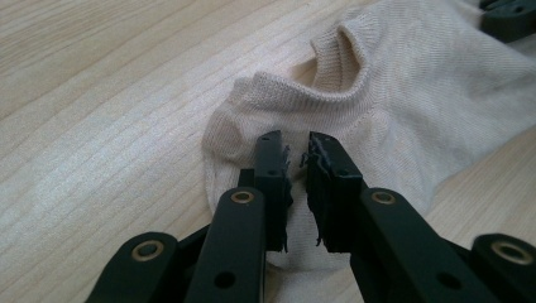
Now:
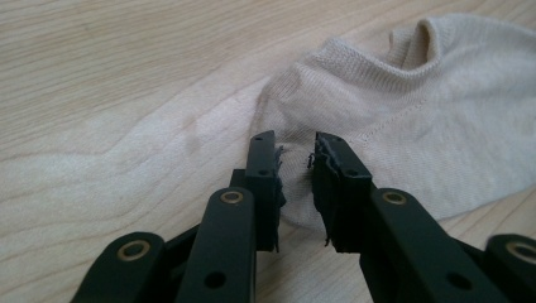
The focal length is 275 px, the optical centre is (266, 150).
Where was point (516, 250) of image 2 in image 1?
on the gripper
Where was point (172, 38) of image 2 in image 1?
out of view
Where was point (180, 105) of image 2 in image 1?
out of view
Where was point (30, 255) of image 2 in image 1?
out of view
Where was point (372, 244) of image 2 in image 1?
on the gripper
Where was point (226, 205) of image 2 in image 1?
on the gripper
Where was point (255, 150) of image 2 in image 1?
on the gripper
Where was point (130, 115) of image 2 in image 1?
out of view
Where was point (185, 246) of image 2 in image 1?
on the gripper
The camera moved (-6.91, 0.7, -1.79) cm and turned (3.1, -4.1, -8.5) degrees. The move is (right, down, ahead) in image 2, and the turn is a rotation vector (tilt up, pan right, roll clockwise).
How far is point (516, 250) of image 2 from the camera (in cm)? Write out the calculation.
In image 1: it moves with the camera, so can't triangulate
Depth by eye ≈ 5.7 cm
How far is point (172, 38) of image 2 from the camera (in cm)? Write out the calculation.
In image 1: out of view, so can't triangulate
Depth by eye ≈ 11.7 cm
